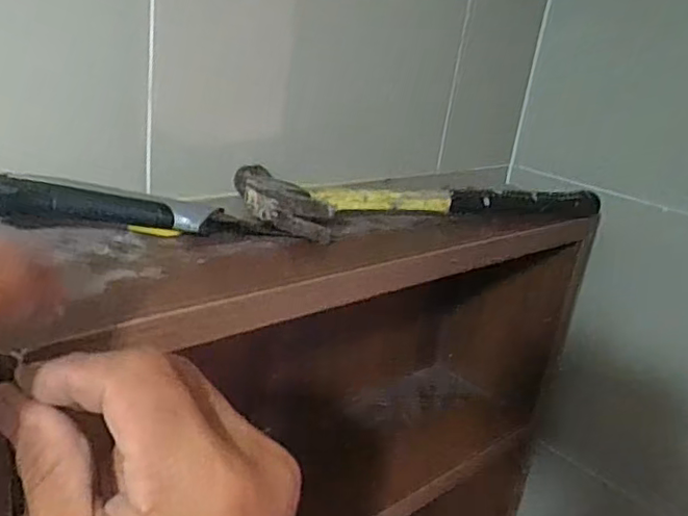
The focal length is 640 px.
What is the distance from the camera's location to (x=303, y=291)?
0.33m

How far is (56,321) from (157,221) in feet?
0.34

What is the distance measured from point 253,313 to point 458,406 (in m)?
0.34

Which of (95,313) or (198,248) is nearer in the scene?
(95,313)

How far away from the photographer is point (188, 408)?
198mm

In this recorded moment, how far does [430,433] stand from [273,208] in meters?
0.30

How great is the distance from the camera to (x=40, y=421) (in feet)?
0.70

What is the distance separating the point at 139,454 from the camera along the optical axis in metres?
0.19

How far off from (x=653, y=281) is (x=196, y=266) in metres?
0.56

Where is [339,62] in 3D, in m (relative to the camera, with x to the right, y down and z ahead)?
(-0.006, -0.265, 0.864)

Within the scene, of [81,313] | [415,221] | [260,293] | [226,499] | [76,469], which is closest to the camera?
[226,499]

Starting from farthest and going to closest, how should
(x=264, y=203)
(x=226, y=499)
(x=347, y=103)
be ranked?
(x=347, y=103) → (x=264, y=203) → (x=226, y=499)

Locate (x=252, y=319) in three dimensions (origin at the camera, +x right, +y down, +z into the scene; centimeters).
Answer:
(-4.5, 3.0, 31.1)

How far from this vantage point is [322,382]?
553 millimetres

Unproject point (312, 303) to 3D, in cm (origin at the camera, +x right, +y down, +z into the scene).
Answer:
(-1.6, 2.4, 33.1)

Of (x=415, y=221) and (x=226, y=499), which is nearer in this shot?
(x=226, y=499)

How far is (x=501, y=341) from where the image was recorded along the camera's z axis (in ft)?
1.89

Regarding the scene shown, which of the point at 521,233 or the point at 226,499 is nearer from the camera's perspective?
the point at 226,499

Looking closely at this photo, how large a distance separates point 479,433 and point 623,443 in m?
0.22

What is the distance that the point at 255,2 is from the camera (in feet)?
2.87

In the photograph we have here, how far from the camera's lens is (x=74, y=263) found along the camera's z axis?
311mm

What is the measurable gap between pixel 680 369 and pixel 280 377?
1.327 feet

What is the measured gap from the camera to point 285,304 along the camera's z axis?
321mm
